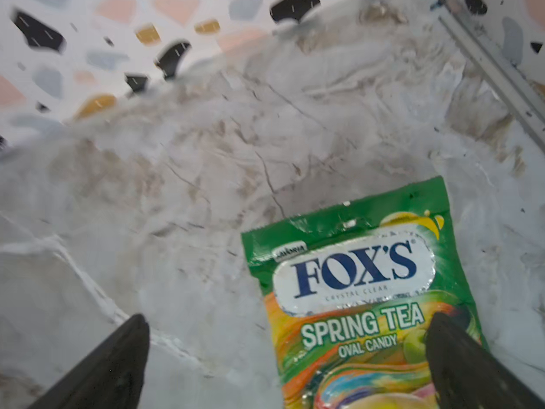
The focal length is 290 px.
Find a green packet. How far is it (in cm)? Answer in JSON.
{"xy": [357, 268], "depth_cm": 17.8}
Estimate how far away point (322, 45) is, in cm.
30.0
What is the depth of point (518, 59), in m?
0.293
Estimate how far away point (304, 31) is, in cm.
31.8
